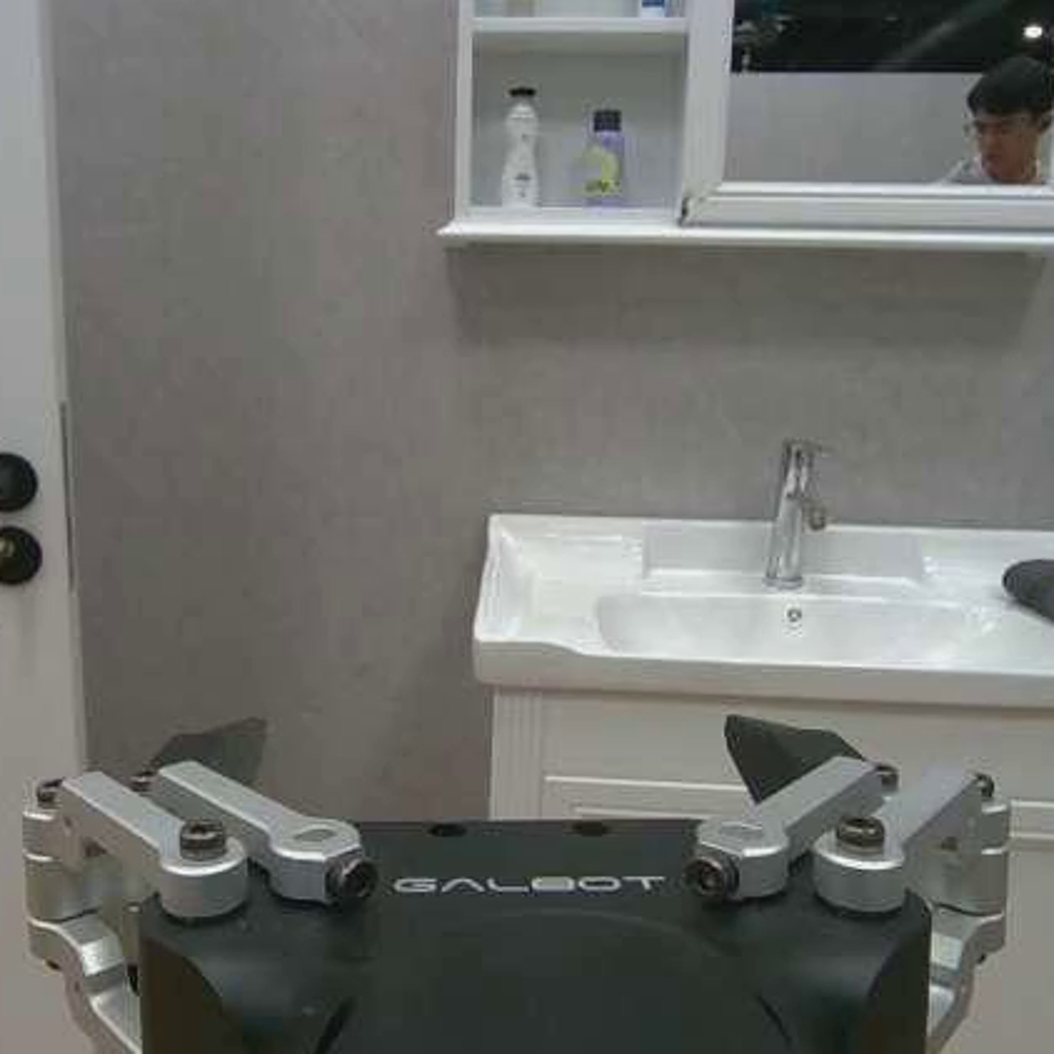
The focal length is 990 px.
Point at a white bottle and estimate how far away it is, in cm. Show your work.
Pixel: (523, 191)
Edges: (519, 88), (519, 206)
Size in pixels = 206 − 88 = 118 px
Real size ≈ 14.5 cm
Distance from the camera = focal length × real size / size in pixels = 990 × 14.5 / 118 = 121.7 cm
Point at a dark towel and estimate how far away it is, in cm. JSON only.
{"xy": [1050, 585], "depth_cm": 118.8}
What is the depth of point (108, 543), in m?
1.457
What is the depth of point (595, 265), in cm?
132.8
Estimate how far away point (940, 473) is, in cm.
134.9
